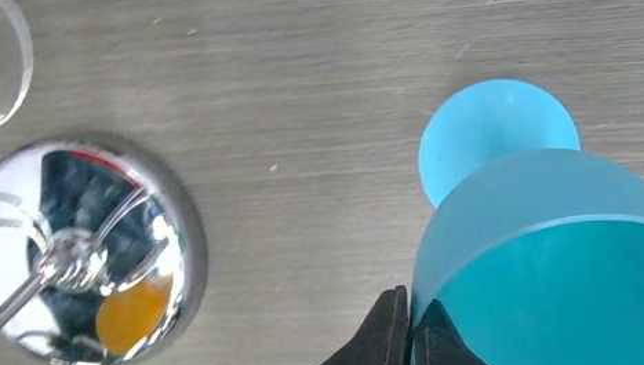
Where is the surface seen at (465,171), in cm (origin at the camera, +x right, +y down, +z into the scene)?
(6.4, -0.5, 26.2)

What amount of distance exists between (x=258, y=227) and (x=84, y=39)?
15.2 centimetres

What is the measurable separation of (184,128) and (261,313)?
0.121m

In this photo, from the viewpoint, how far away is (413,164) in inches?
13.73

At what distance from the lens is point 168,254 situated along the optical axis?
372 mm

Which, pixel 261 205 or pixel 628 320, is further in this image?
pixel 261 205

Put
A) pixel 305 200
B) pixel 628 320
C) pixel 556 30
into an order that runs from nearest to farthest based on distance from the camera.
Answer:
pixel 628 320
pixel 556 30
pixel 305 200

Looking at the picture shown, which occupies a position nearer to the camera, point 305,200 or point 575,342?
point 575,342

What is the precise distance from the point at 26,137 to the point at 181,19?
0.405ft

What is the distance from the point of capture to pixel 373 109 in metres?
0.353

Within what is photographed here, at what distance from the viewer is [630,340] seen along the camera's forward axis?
0.144 meters

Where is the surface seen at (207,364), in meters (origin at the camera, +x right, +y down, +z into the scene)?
(-0.072, 0.117, 0.388)

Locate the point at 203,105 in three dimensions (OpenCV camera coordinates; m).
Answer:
(-0.068, -0.045, 0.377)

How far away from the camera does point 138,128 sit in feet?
1.271

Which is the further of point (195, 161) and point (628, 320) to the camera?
point (195, 161)

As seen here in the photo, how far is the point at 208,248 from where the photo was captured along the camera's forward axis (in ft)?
1.254

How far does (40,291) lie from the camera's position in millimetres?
383

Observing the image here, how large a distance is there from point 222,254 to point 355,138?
10.9 centimetres

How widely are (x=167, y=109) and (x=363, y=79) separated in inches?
4.73

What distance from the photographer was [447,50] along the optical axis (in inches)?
13.40

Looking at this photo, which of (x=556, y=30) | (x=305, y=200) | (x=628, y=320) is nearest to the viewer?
(x=628, y=320)

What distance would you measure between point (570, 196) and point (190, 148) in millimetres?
296

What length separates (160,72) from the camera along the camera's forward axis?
38.2 centimetres
